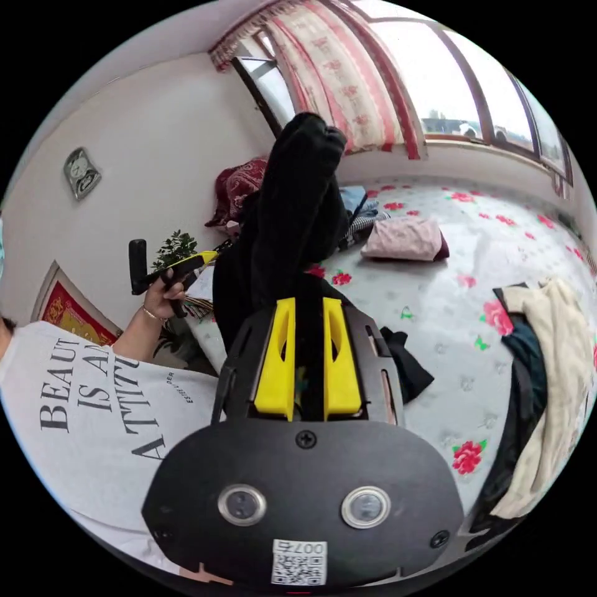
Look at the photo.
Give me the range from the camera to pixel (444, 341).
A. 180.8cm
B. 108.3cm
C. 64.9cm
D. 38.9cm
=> D.
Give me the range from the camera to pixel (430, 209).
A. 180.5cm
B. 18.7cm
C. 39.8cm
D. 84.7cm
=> D.
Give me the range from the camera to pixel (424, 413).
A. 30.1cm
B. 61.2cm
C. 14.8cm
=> A.
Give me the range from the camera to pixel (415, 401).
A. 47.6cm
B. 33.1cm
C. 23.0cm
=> B.
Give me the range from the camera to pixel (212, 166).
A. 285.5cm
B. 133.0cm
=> B.
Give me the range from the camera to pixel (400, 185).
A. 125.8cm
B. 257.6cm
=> A.
